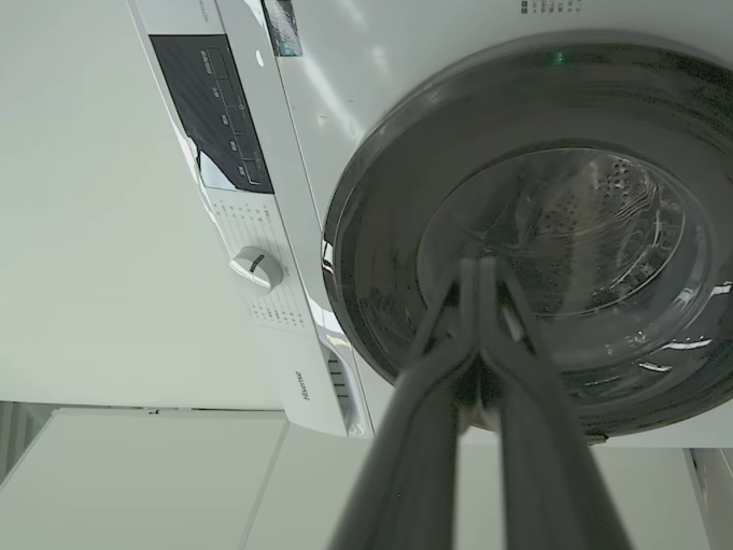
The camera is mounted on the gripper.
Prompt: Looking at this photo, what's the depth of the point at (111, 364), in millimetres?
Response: 1755 millimeters

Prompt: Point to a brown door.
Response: no brown door in this image

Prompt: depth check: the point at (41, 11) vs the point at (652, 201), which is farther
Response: the point at (41, 11)

